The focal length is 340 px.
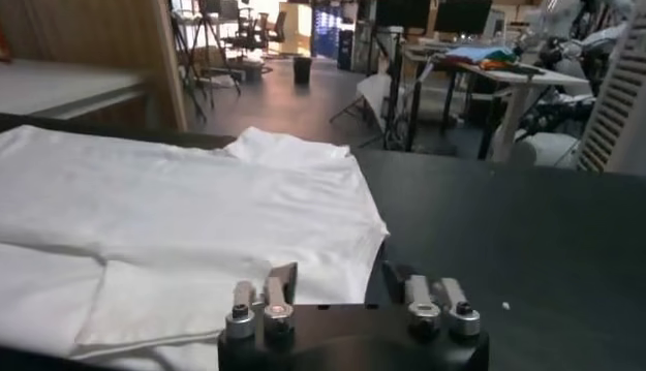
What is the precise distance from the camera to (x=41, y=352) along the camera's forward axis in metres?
0.220

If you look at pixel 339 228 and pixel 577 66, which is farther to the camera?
pixel 577 66

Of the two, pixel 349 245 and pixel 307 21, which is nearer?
pixel 349 245

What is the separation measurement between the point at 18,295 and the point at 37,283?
14 mm

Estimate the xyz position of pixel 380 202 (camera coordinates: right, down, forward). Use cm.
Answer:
(7.0, 2.0, 40.9)

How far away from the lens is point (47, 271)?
28.4 centimetres

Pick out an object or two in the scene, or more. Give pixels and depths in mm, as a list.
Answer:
- shirt (179, 214): 367 mm

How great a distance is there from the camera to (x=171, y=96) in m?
1.076

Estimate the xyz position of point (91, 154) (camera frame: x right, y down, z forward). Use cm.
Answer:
(-33.7, -4.5, 49.3)

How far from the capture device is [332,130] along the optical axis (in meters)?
3.195

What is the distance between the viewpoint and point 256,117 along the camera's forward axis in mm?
3461

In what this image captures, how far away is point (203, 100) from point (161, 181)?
3767mm

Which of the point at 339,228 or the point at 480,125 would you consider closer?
the point at 339,228

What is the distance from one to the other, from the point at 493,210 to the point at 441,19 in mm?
3639

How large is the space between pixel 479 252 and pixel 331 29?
640.9 centimetres

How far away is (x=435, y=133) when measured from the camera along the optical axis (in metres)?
3.187

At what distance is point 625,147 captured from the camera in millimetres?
901

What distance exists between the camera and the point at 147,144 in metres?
0.532
